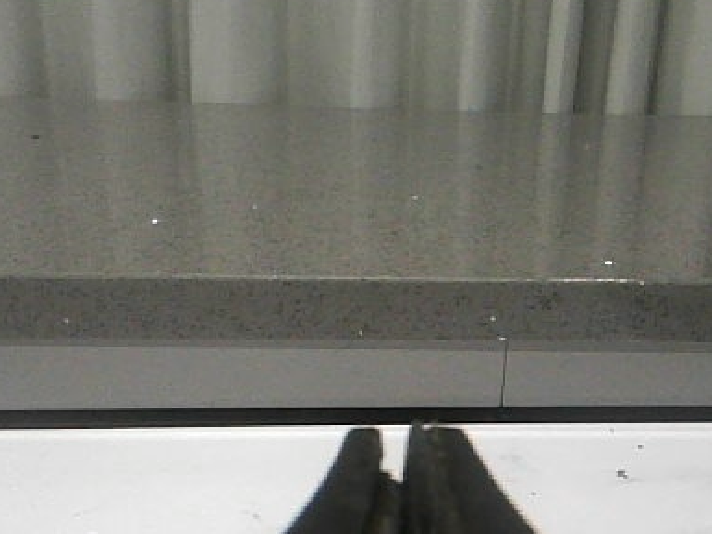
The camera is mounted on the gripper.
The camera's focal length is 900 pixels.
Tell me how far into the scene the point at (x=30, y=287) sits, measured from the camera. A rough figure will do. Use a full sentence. The point at (x=30, y=287) lies at roughly 520 mm from the camera.
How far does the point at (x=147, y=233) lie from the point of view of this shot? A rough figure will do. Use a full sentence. The scene depth at the point at (x=147, y=233) is 595 mm.
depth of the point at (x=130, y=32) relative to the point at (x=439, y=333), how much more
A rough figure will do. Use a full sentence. The range offset of the point at (x=130, y=32) beyond the point at (x=439, y=333) is 556 mm.
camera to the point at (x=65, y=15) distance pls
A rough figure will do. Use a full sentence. The point at (x=65, y=15) is at a depth of 1097 mm.
